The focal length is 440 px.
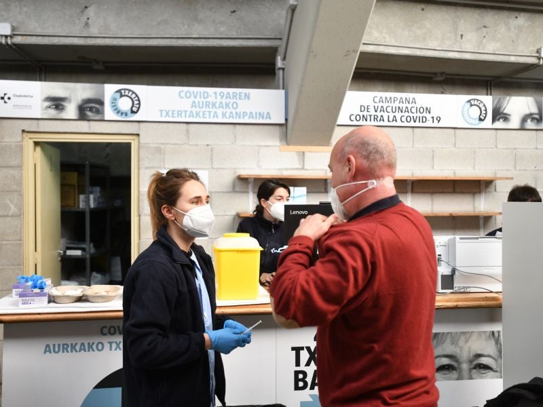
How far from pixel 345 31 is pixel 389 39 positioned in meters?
1.28

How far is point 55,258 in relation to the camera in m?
4.08

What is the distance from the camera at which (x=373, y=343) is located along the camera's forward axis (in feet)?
3.40

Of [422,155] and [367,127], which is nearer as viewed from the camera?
[367,127]

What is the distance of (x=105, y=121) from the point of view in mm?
3727

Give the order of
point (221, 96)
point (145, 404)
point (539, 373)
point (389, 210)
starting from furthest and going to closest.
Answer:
point (221, 96)
point (539, 373)
point (145, 404)
point (389, 210)

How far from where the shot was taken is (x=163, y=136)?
12.4ft

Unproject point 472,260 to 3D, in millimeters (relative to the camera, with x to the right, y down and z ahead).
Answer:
(1106, 312, 2430)

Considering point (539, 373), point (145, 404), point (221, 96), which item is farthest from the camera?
point (221, 96)

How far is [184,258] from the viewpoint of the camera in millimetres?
1459

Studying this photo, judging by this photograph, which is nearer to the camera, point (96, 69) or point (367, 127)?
point (367, 127)

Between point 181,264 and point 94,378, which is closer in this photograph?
point 181,264

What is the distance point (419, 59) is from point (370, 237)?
3.62m

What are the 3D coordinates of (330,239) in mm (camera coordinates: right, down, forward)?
(140, 84, 1042)

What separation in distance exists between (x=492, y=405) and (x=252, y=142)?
2.76m

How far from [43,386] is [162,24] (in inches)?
123

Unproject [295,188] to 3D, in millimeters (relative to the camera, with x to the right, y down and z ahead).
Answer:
(214, -136, 3913)

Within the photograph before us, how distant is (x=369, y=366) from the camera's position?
3.42ft

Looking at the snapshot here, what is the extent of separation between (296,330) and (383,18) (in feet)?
9.99

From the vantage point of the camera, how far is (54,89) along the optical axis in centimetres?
365

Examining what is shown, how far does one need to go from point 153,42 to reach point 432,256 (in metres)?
3.51

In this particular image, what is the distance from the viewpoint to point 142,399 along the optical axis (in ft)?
4.48

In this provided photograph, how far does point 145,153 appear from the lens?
378 cm
